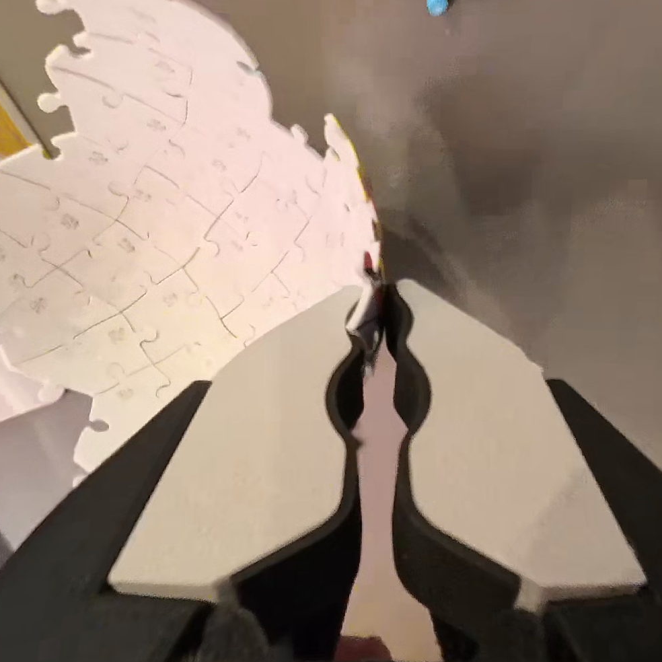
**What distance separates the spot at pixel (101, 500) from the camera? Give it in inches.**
3.0 inches

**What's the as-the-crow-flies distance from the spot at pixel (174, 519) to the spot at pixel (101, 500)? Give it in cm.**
1.1 centimetres

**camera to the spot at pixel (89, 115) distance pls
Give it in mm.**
173 millimetres

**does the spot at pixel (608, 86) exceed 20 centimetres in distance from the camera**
no

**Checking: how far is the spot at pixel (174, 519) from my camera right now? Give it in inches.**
2.9 inches

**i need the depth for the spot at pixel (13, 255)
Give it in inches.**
7.2 inches

